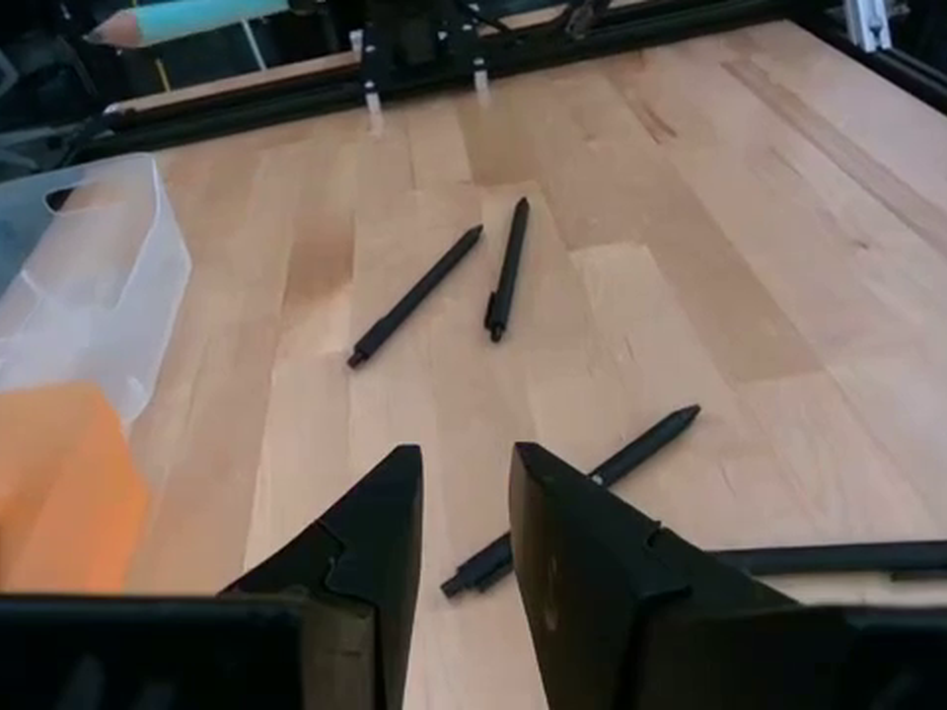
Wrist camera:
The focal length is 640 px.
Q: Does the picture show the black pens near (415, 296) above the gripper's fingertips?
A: Yes.
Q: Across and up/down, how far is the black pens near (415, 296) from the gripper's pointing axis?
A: The gripper should go 0.8 cm to the left and 4.1 cm down.
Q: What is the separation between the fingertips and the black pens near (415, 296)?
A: My estimate: 28.6 cm.
